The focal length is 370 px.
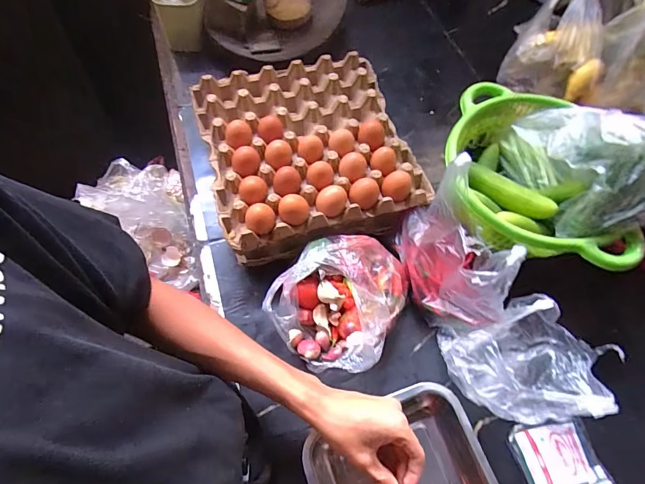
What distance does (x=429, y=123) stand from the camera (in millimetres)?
717

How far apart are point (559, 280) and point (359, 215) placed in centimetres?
43.0

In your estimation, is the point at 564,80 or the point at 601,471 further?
the point at 564,80

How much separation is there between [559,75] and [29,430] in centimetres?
74.9

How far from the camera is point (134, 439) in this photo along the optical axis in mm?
233

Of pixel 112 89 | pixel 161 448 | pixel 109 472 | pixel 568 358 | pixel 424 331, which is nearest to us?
pixel 109 472

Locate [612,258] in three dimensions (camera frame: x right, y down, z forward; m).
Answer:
(0.337, 0.020, 0.446)

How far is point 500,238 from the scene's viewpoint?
0.50 meters

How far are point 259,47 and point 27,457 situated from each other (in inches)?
28.21

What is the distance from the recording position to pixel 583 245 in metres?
0.45

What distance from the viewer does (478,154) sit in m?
0.60

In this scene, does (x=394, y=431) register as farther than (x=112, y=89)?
No

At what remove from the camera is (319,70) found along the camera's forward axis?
2.129 ft

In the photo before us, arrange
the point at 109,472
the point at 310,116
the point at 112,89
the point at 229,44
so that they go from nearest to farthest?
the point at 109,472
the point at 310,116
the point at 229,44
the point at 112,89

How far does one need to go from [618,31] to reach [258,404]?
28.94 inches

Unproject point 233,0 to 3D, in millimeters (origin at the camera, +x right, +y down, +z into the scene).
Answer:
(-165, -446, 675)

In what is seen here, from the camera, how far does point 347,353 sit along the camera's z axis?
1.594ft

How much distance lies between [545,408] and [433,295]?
0.569 feet

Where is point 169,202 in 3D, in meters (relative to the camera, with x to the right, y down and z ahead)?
(-0.323, -0.083, 0.752)

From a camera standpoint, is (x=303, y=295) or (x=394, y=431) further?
(x=303, y=295)

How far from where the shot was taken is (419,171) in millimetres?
570

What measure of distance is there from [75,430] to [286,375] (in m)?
0.22

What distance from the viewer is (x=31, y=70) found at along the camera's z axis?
77.5cm
